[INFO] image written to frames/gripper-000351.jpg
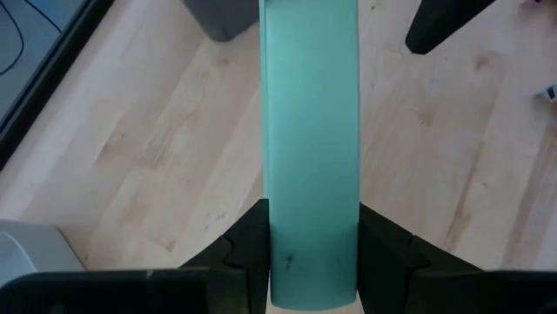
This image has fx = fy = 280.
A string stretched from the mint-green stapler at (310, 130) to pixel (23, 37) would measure 2003 millimeters.
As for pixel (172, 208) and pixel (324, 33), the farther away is pixel (172, 208).
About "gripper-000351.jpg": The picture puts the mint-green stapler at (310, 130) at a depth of 82 millimeters.
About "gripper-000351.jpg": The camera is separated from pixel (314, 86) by 81 millimeters.
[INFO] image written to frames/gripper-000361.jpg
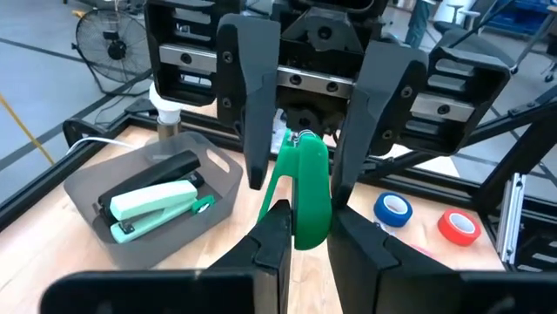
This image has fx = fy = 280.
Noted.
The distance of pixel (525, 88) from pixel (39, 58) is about 5512 millimeters.
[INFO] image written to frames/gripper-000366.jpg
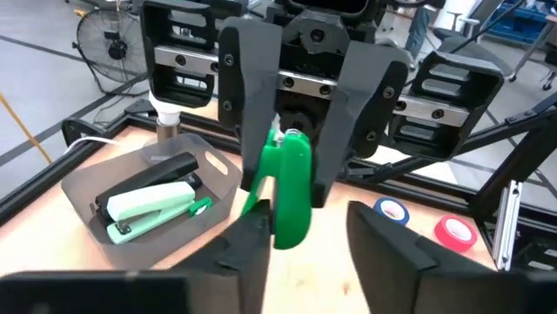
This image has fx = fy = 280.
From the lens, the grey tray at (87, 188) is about 368 millimeters away.
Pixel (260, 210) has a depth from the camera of 96 millimeters.
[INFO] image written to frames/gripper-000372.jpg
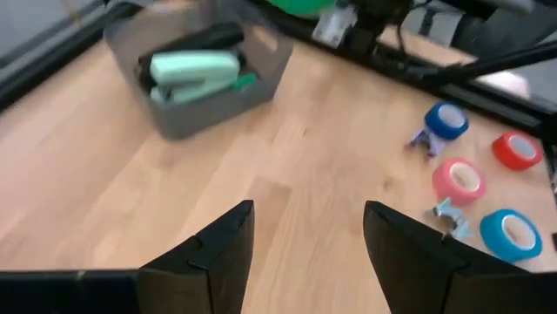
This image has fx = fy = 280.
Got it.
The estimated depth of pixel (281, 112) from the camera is 407 millimeters.
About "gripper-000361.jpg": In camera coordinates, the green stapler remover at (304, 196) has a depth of 92 millimeters.
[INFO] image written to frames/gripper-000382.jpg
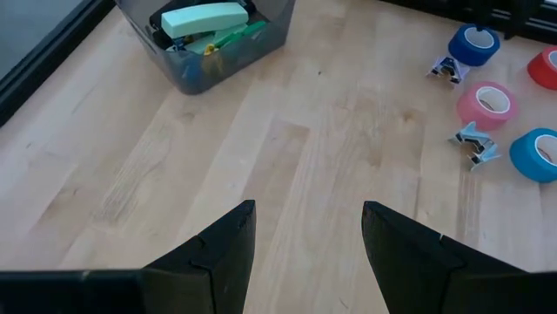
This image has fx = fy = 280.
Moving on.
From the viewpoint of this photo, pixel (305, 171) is 326 millimeters away.
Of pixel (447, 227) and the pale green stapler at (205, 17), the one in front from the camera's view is pixel (447, 227).
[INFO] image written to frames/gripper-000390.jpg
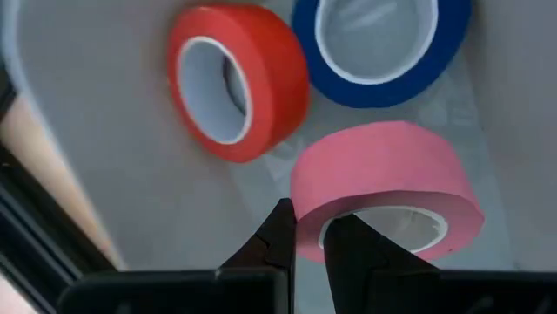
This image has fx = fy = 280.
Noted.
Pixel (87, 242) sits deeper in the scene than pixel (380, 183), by 133 millimeters.
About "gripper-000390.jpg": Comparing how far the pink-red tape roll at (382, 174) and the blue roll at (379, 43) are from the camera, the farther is the blue roll.
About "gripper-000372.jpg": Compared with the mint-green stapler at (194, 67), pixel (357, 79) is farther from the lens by 132 millimeters.
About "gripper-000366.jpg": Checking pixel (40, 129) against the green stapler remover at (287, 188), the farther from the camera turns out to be pixel (40, 129).
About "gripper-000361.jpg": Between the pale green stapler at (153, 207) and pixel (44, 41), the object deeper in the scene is pixel (44, 41).
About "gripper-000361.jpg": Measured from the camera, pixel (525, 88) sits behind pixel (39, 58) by 1227 millimeters.
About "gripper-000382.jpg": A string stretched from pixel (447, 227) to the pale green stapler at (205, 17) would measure 376 millimeters.
